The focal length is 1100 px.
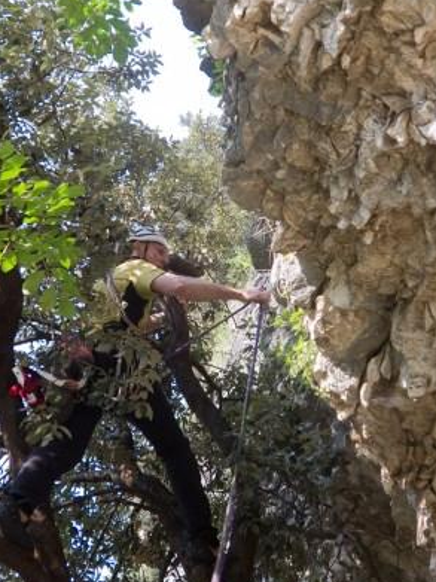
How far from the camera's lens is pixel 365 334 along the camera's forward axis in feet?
19.1

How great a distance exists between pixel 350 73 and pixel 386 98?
20 cm

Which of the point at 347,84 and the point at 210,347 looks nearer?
the point at 347,84

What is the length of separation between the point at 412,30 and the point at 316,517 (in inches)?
147

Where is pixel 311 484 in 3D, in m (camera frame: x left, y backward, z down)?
(-0.60, -7.16, 1.24)

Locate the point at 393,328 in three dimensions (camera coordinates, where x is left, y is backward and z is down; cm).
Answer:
(-89, -561, 19)

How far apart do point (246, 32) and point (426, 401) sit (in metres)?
2.05

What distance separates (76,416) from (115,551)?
6.14 feet

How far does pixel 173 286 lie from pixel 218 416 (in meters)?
1.92

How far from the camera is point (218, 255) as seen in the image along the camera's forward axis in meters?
9.69

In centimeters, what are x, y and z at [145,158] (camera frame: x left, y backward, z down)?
(53, -798, -96)

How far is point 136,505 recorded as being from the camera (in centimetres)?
752

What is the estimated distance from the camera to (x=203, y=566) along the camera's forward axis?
23.1ft

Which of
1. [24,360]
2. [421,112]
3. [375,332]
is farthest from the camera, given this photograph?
[24,360]

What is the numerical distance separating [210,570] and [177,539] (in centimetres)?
34

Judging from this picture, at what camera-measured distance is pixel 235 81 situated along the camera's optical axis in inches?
221

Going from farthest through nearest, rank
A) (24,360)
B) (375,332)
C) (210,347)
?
1. (210,347)
2. (24,360)
3. (375,332)

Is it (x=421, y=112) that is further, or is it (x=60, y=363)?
(x=60, y=363)

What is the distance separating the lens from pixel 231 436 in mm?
7362

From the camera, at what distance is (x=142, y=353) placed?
6.31 metres

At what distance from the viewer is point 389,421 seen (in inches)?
231

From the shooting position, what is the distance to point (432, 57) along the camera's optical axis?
4.62m

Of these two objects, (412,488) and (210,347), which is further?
(210,347)
